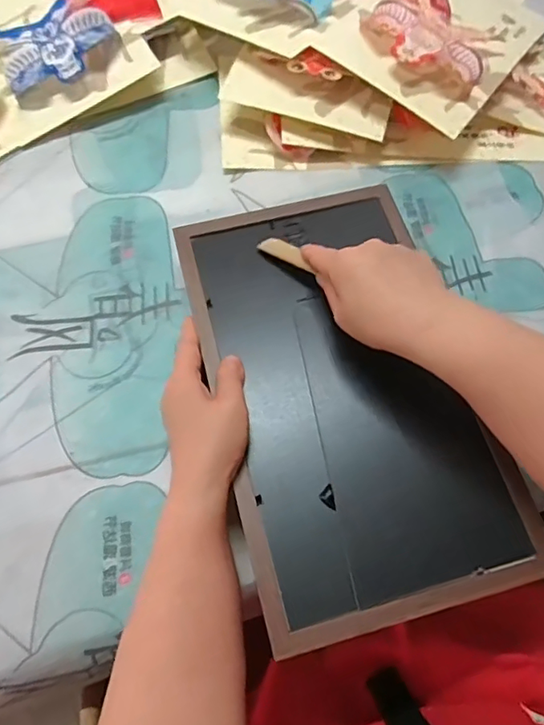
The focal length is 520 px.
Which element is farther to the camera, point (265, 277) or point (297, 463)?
point (265, 277)

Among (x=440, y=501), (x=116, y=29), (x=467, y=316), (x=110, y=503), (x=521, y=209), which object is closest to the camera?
(x=467, y=316)

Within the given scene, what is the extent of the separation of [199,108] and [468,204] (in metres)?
0.311

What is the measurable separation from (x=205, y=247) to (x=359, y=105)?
0.245m

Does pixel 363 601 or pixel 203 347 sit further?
pixel 203 347

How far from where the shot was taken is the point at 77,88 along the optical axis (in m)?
0.580

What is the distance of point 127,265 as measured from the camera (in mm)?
504

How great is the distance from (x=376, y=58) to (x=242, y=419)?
1.343 ft

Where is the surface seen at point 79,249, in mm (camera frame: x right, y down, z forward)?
(-186, -109, 516)

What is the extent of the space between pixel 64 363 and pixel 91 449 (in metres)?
0.085

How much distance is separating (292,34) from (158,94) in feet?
0.559

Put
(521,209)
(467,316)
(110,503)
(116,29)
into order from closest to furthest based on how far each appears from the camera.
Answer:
(467,316)
(110,503)
(521,209)
(116,29)

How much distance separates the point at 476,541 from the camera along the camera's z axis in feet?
1.144

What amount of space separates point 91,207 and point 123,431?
0.247 m

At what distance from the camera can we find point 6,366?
0.458m

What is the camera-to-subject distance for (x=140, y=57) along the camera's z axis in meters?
0.588

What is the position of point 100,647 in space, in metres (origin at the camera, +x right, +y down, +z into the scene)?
(-0.122, 0.204, 0.368)

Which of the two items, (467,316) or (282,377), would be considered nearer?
(467,316)

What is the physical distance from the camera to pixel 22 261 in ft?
1.668

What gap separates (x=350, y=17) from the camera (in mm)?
567

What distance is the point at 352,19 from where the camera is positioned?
0.565m

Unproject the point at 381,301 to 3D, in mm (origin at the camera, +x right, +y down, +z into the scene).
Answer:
(73, -41, 348)

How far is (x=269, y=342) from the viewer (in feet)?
1.376
